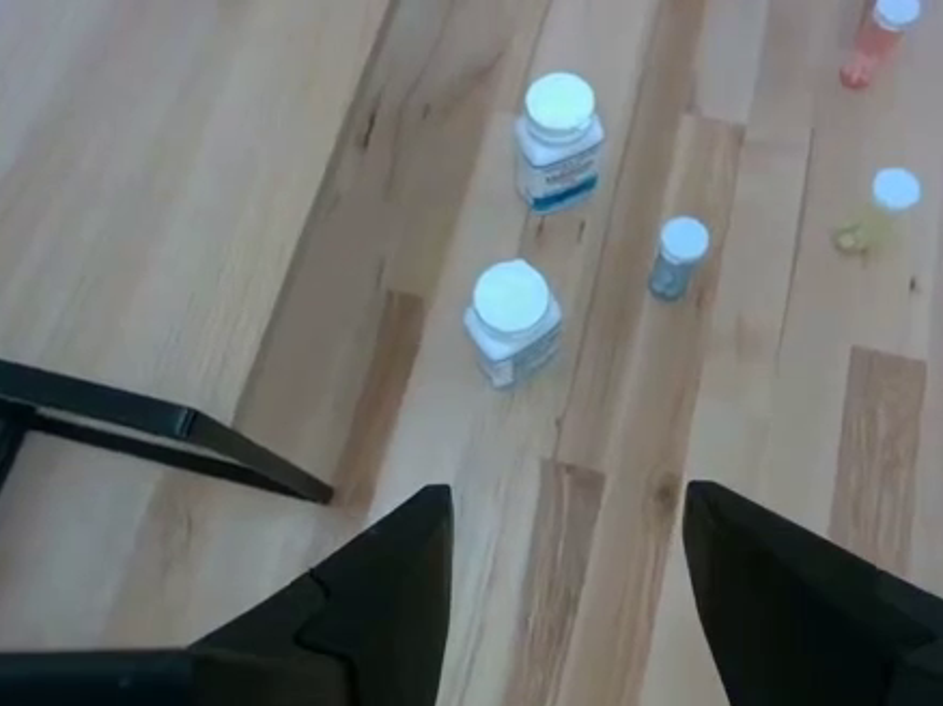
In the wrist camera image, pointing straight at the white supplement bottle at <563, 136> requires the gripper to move up.
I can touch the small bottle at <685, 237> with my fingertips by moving 9 cm right, 0 cm up and 30 cm forward.
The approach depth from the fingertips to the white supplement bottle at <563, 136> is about 33 cm.
